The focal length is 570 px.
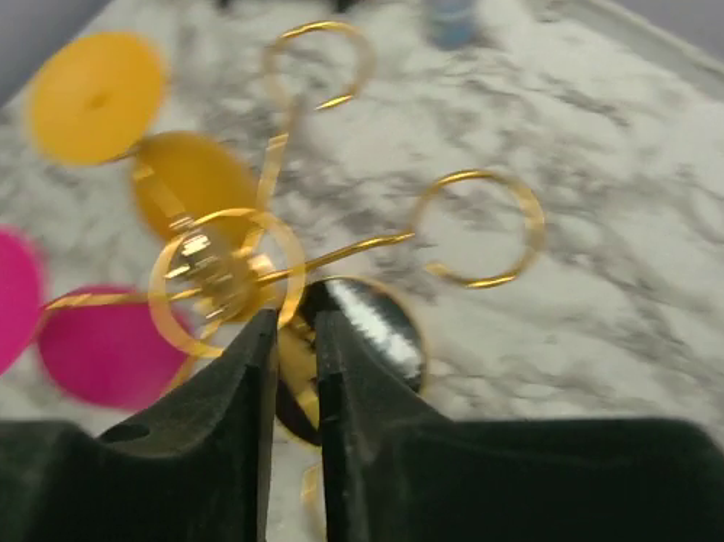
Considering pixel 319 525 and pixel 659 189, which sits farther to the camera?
pixel 659 189

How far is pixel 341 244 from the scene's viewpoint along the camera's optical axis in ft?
1.81

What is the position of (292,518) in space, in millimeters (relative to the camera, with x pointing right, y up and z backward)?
(-60, -210, -490)

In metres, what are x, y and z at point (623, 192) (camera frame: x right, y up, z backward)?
(0.239, 0.073, -0.535)

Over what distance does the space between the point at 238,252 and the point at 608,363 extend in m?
0.38

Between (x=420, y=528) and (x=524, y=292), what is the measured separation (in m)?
0.51

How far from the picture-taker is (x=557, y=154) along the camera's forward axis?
1.812 feet

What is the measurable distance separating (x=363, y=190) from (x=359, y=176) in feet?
0.06

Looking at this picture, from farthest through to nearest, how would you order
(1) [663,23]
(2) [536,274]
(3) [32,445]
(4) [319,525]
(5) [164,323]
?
(1) [663,23] → (2) [536,274] → (4) [319,525] → (5) [164,323] → (3) [32,445]

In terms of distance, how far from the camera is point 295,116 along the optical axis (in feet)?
1.94

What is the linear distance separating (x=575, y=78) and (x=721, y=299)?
0.24 metres

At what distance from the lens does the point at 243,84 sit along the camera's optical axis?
0.62 metres

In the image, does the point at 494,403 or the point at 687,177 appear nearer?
the point at 494,403

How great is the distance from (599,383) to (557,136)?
0.23m

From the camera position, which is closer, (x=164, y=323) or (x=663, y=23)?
(x=164, y=323)

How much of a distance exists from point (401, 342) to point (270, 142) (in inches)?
9.94

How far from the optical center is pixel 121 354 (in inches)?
13.13

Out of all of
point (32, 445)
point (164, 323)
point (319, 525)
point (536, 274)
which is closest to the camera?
point (32, 445)

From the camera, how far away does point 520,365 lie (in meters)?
0.50

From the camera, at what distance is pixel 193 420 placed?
0.254ft

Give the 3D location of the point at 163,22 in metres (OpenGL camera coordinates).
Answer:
(-0.238, 0.298, -0.656)

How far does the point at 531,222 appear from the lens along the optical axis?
0.54 meters

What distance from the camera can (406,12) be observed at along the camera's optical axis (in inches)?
24.34
